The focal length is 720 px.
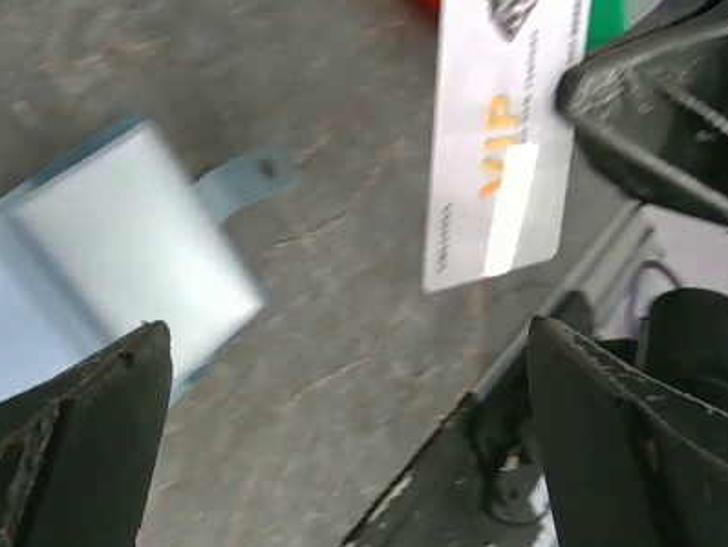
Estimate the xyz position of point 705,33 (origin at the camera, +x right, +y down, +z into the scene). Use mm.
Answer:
(99, -69, 205)

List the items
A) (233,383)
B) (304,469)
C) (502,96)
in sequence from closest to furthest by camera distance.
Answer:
(502,96), (233,383), (304,469)

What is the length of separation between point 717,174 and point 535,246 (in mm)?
72

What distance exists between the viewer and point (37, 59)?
275 millimetres

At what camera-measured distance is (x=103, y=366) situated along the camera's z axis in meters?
0.12

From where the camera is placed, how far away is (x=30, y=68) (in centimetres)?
27.3

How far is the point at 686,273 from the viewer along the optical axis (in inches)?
29.57

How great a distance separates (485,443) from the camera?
44.3cm

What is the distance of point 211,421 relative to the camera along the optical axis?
0.31 m

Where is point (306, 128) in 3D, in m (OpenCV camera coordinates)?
(-0.031, -0.078, 0.383)

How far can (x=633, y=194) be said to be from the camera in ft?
0.80

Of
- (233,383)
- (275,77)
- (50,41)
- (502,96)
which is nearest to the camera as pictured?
(502,96)

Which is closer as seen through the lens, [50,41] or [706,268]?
[50,41]

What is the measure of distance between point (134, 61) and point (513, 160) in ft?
0.64

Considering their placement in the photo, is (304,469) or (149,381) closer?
(149,381)

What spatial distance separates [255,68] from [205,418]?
0.574 feet

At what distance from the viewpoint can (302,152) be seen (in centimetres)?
37.8

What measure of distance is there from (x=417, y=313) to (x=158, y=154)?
201 mm

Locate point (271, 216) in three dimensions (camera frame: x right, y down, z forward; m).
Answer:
(-0.046, -0.028, 0.354)

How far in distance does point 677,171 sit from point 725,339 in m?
0.24

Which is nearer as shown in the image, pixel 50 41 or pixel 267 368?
pixel 50 41

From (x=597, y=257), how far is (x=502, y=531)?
278 mm

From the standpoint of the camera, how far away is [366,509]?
0.37 metres
